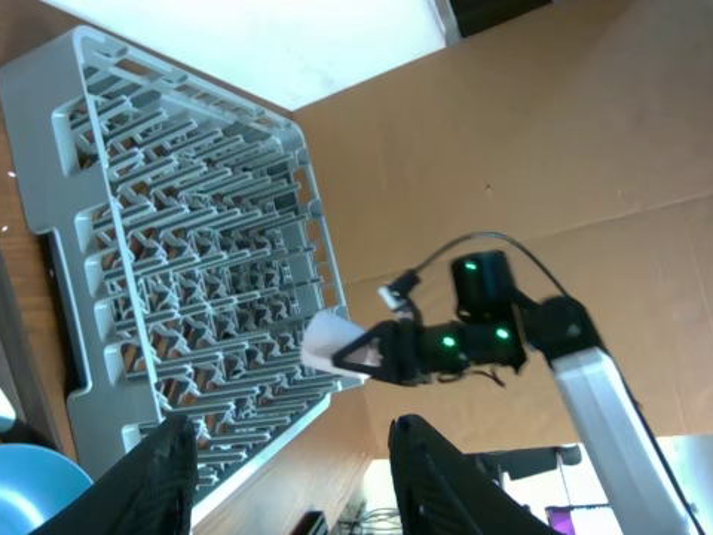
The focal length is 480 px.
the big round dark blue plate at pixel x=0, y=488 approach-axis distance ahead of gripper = 0.175 metres
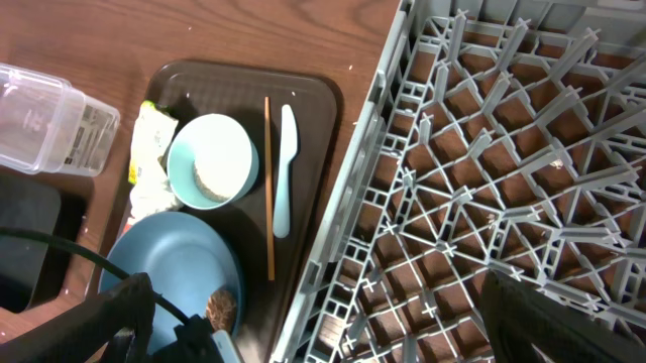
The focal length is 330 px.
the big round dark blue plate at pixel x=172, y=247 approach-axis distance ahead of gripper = 0.285 metres
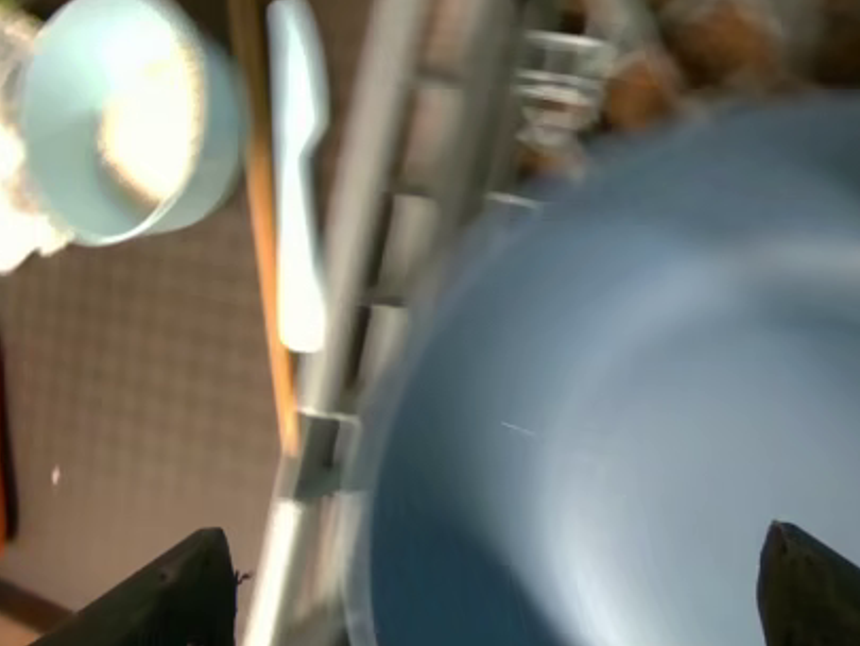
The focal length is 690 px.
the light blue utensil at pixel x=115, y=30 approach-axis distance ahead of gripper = 0.292 metres
